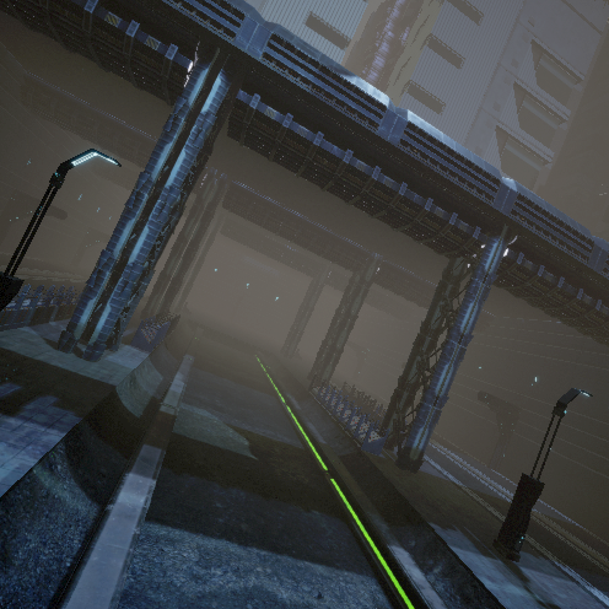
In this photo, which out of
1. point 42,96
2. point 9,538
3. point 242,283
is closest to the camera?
point 9,538

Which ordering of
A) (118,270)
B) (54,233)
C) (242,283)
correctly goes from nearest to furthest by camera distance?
1. (118,270)
2. (54,233)
3. (242,283)

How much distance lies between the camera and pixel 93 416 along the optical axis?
10.4 m

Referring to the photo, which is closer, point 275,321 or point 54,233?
point 54,233

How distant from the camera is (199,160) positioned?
54.4ft

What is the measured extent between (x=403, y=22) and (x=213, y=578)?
85134mm

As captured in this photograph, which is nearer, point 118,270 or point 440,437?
point 118,270

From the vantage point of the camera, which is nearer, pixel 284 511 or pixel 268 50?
pixel 284 511

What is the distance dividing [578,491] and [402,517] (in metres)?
16.4

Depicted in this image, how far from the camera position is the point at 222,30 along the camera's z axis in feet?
46.4

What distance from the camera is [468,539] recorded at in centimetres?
1168

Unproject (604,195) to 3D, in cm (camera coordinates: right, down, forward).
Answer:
(3855, -1391, 4744)

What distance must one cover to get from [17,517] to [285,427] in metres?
14.6

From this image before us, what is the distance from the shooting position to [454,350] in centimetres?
1704

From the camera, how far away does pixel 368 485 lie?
14.9 meters

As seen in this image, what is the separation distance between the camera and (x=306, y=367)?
44822 millimetres

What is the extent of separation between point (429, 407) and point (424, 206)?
8.71 metres

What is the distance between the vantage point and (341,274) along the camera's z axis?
4689 centimetres

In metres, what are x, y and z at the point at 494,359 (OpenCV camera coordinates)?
(16.47, 4.73, 32.67)

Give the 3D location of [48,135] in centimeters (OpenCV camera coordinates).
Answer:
(-1958, -1302, 3214)

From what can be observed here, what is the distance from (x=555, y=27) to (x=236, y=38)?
53320 mm

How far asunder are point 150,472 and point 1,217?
30544mm

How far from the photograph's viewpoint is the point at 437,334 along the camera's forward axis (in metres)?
19.7
